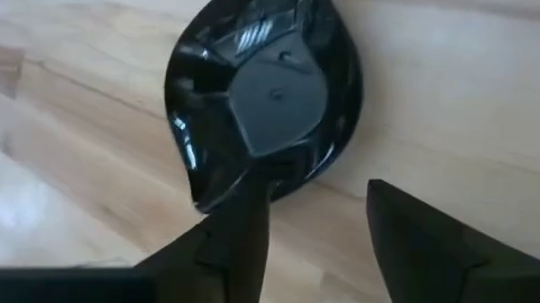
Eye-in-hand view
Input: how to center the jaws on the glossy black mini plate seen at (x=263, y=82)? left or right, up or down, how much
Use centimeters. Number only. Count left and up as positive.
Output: (1.9, 2.2)
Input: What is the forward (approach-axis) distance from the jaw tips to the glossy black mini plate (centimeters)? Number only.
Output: 5.0
